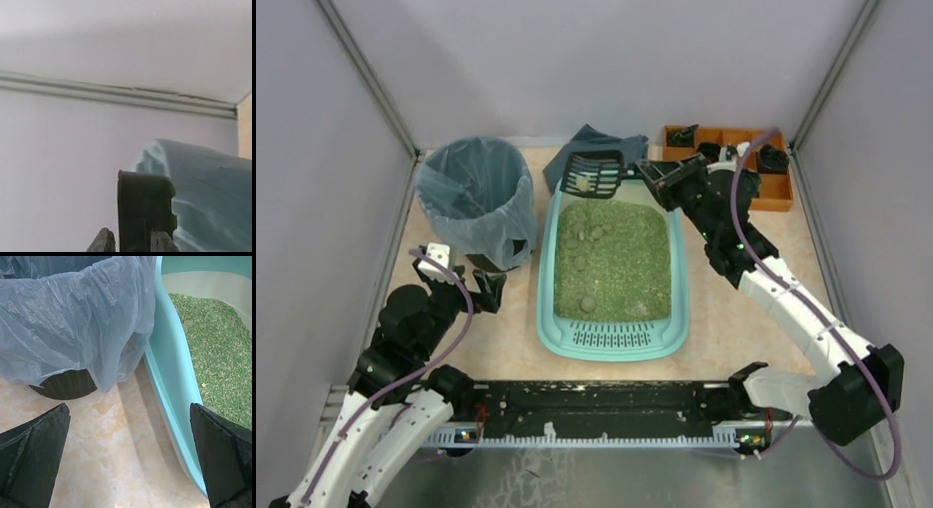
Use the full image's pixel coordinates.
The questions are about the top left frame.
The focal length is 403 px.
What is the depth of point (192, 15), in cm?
67.8
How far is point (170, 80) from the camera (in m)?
0.884
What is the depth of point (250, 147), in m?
0.833
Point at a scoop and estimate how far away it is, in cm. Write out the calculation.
Pixel: (145, 212)
Edges: (118, 216), (174, 214)
Size in the image = √((174 - 118)² + (216 - 214)²) = 56 px
Real size ≈ 2.6 cm
Distance = focal length × real size / size in the image = 403 × 2.6 / 56 = 18.7 cm
